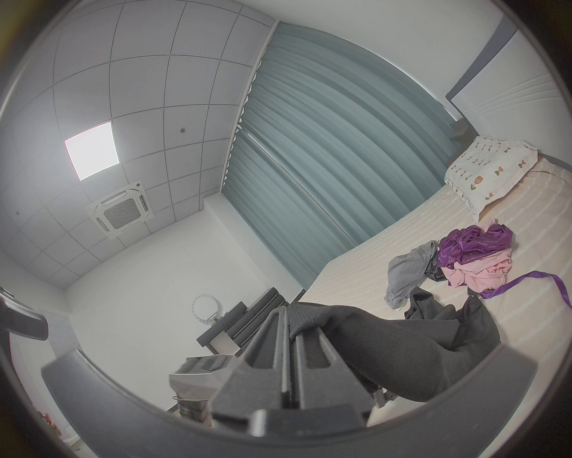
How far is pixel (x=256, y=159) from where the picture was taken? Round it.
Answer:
2.3 metres
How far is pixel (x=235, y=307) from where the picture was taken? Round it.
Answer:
2.4 metres
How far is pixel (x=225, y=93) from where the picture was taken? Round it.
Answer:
1.6 metres
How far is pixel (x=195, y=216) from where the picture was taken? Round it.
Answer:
3.2 metres
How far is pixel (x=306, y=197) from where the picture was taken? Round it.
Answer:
2.0 metres
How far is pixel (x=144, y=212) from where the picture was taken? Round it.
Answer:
2.1 metres
